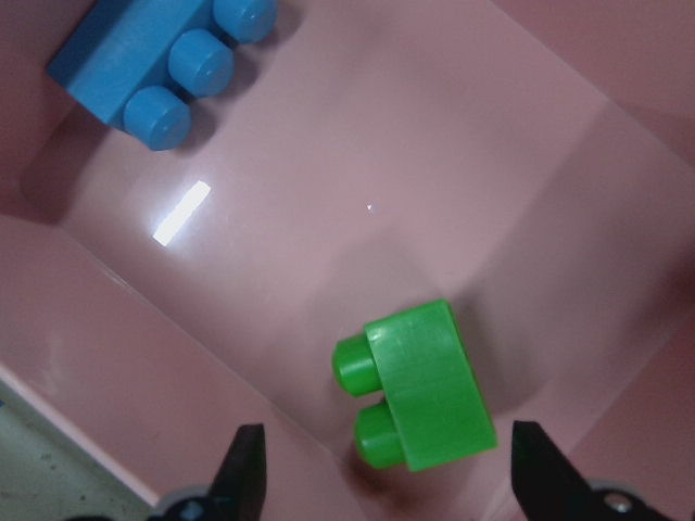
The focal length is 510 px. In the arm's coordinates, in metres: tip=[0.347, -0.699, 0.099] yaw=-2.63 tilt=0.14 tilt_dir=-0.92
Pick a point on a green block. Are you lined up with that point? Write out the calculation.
Green block: pixel (430, 422)
Where the gripper would land: (380, 399)
Gap right in the image ~ 0.021 m
Gap up in the image ~ -0.010 m
Image right, in the arm's axes = (cos(yaw), sin(yaw)) = (cos(-2.63), sin(-2.63)) = (-0.872, -0.490)
Image up, in the arm's axes = (-sin(yaw), cos(yaw)) = (0.490, -0.872)
Move = gap right * image right + gap up * image up = 0.021 * (-0.872, -0.490) + (-0.010) * (0.490, -0.872) = (-0.023, -0.002) m
Goal = tip + move = (0.347, -0.699) + (-0.023, -0.002) = (0.324, -0.701) m
Distance to move = sqrt((-0.023)**2 + (-0.002)**2) = 0.023 m
Lined up (within 0.02 m)? 0.023 >= 0.02, so no
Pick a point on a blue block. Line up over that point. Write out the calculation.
Blue block: pixel (131, 48)
Where the gripper would land: (380, 399)
Gap right in the image ~ -0.106 m
Gap up in the image ~ 0.157 m
Image right, in the arm's axes = (cos(yaw), sin(yaw)) = (cos(-2.63), sin(-2.63)) = (-0.872, -0.490)
Image up, in the arm's axes = (-sin(yaw), cos(yaw)) = (0.490, -0.872)
Move = gap right * image right + gap up * image up = -0.106 * (-0.872, -0.490) + 0.157 * (0.490, -0.872) = (0.169, -0.085) m
Goal = tip + move = (0.347, -0.699) + (0.169, -0.085) = (0.516, -0.784) m
Distance to move = sqrt(0.169**2 + (-0.085)**2) = 0.189 m
Lined up before moving (within 0.02 m)? 0.189 >= 0.02, so no
